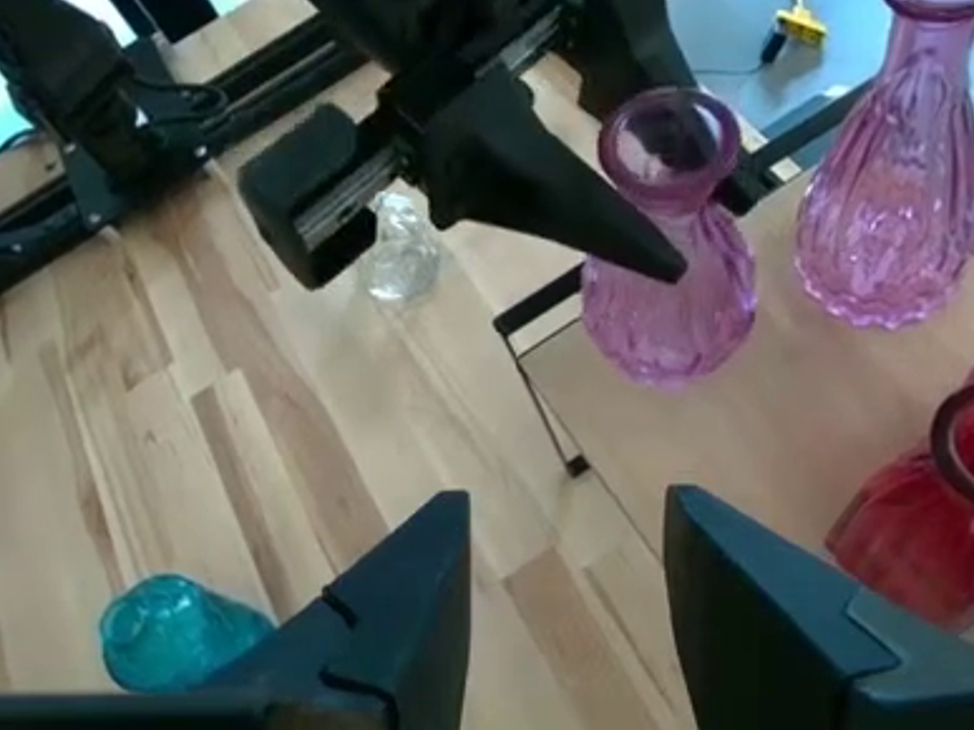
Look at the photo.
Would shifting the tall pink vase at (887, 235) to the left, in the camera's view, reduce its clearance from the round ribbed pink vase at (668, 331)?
yes
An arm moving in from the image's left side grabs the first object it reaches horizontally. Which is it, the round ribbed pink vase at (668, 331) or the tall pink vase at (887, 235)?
the round ribbed pink vase
